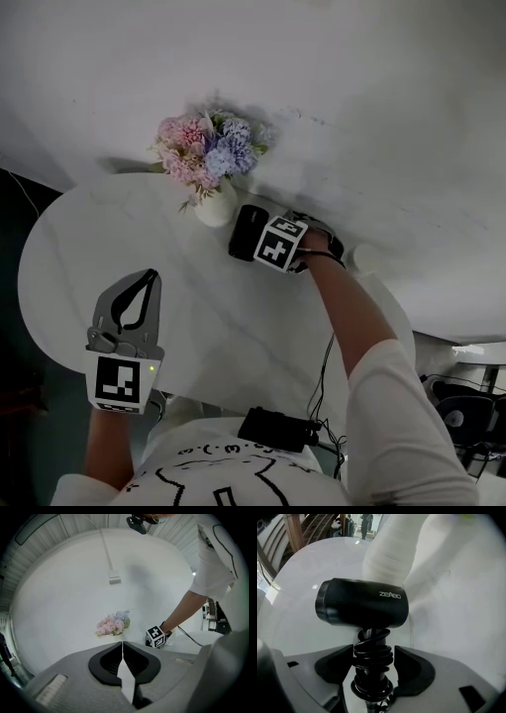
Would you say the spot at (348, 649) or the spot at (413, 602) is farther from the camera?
the spot at (413, 602)
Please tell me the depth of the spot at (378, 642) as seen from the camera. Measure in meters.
0.094 metres
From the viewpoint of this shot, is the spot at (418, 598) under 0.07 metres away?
no
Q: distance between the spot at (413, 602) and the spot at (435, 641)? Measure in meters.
0.114 metres
